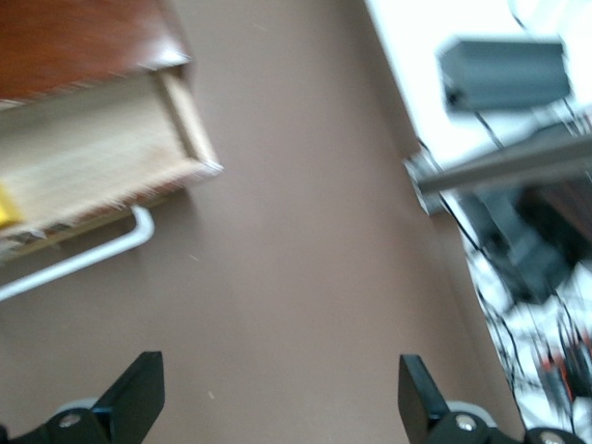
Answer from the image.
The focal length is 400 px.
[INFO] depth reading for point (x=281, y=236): 594 mm
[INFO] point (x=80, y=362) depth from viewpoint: 511 mm
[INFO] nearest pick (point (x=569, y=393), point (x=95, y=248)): Point (x=95, y=248)
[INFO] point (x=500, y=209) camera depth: 582 mm
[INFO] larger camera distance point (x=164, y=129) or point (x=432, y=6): Point (x=432, y=6)
